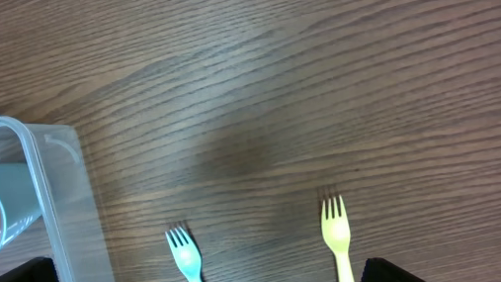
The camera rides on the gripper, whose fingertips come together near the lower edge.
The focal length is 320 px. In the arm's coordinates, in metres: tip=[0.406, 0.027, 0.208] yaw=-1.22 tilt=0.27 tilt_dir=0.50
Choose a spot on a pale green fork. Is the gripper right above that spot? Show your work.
Pale green fork: at (335, 224)
Where the gripper would land: (214, 160)
Error right in the picture ≈ 0.115 m
Error up in the picture ≈ -0.057 m
Picture right, in the arm's axes = (cos(yaw), sin(yaw)) = (cos(-1.22), sin(-1.22)) = (0.344, -0.939)
Picture up, in the arm's axes = (-sin(yaw), cos(yaw)) = (0.939, 0.344)
Move = error right * picture right + error up * picture up = 0.115 * (0.344, -0.939) + (-0.057) * (0.939, 0.344) = (-0.014, -0.128) m
Goal = tip + move = (0.406, 0.027) + (-0.014, -0.128) = (0.392, -0.101) m
Distance to move = sqrt((-0.014)^2 + (-0.128)^2) = 0.129 m
Lined up (within 0.02 m)? 0.129 >= 0.02, so no
